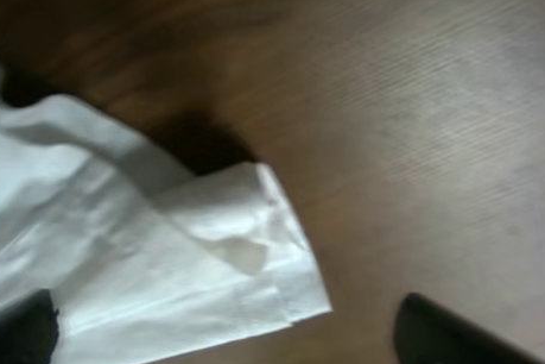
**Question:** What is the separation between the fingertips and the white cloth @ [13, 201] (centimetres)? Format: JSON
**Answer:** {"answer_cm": 10.1}

